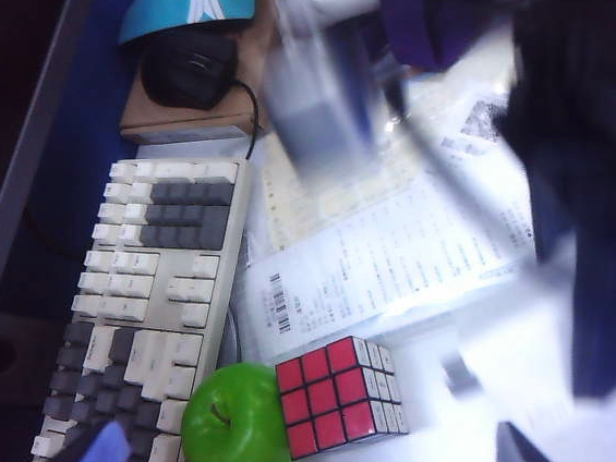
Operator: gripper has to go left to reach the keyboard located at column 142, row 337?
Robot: Yes.
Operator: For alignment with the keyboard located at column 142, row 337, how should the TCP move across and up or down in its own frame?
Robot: Left by 6.2in, then down by 7.2in.
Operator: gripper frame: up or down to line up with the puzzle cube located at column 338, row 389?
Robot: Down.
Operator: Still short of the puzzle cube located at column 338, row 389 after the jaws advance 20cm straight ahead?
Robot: No.
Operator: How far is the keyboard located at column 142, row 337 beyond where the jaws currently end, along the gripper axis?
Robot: 9.2in.
